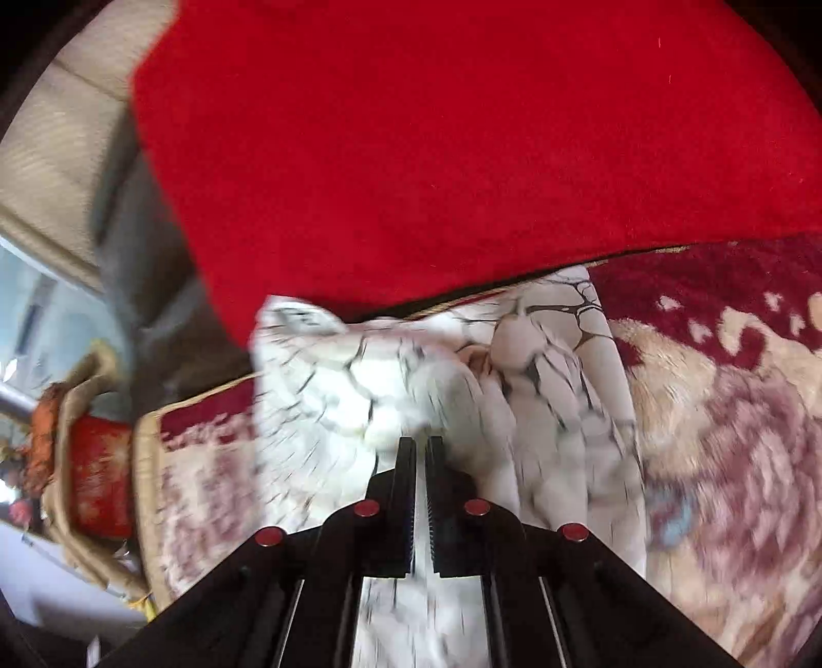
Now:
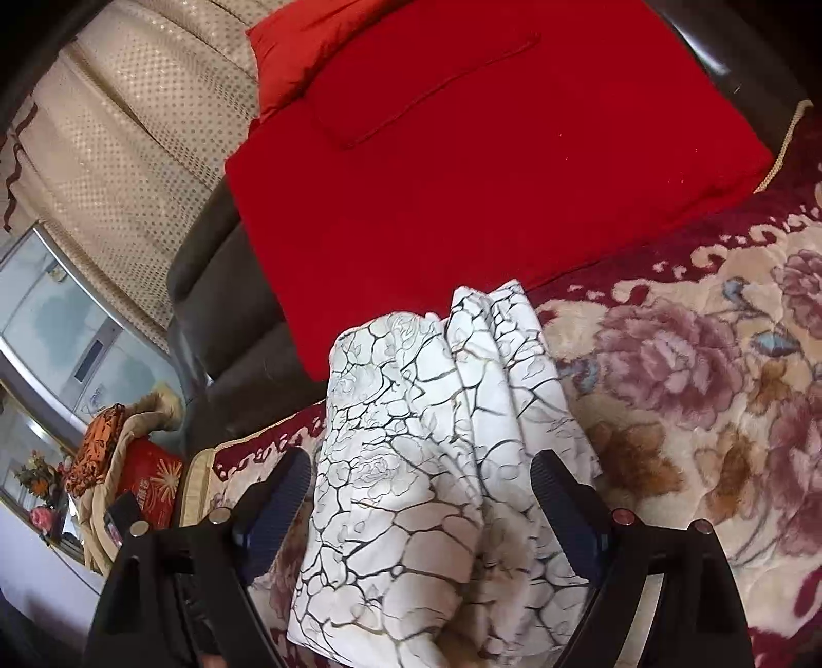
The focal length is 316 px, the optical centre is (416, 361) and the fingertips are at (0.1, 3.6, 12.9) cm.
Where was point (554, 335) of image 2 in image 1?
[637, 407]
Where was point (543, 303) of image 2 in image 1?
[617, 320]
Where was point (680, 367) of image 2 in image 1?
[773, 500]
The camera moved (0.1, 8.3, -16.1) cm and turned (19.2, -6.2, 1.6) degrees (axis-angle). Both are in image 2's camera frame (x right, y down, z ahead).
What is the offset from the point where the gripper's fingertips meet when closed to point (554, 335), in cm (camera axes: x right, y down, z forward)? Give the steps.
In image 1: (637, 407)
Lens distortion: noticeable, but triangulation still works here
Without the rotation = (637, 407) rotated by (-19.2, 6.2, -1.6) degrees = (727, 528)
Shift in y = 528 - 335 = 193 px
Pixels from centre = 528 - 361 = 167 px
Depth = (focal length · move down - pixels from centre · move ahead) / shift = (316 · 8.3 - 167 · (-16.1)) / 193 = (2622.8 - (-2688.7)) / 193 = 5311.5 / 193 = 27.5 cm
Right of the camera ≈ 12.9 cm
Down from the camera ≈ -2.4 cm
From the fingertips = (right, down, depth) - fingertips = (12.9, -2.4, 27.5) - (0.1, 3.6, 12.9) = (12.8, -6.0, 14.6) cm
Between the fingers? no
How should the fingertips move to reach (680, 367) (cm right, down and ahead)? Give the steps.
In image 1: (773, 500)
Lens distortion: too large to triangulate
Estimated depth ≈ 17.9 cm
Right of the camera ≈ 20.3 cm
Down from the camera ≈ 0.4 cm
From the fingertips = (right, down, depth) - fingertips = (20.3, 0.4, 17.9) - (0.1, 3.6, 12.9) = (20.2, -3.2, 5.0) cm
Between the fingers? no
